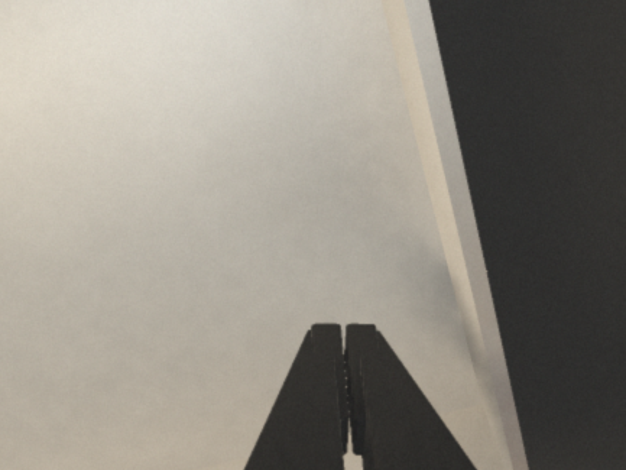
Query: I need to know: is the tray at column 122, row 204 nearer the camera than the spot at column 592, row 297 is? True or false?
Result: true
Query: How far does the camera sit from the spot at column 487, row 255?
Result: Estimated at 17.7cm.
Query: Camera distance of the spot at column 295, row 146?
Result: Looks like 15.4cm.
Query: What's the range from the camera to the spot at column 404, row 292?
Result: About 17.9cm.
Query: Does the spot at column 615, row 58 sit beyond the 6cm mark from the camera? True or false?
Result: true
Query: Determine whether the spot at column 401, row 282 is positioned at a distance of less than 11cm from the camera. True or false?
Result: false
